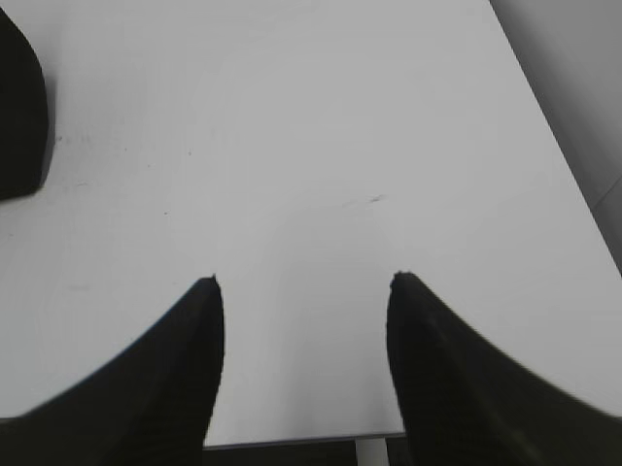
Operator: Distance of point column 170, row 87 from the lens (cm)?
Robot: 45.3
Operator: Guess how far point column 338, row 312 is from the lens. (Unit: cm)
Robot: 33.7
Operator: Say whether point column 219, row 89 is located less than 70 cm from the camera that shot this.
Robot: yes
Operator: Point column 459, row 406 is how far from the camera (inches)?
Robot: 3.0
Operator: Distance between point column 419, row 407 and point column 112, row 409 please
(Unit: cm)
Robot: 5.9
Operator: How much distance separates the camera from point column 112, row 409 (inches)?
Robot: 2.6
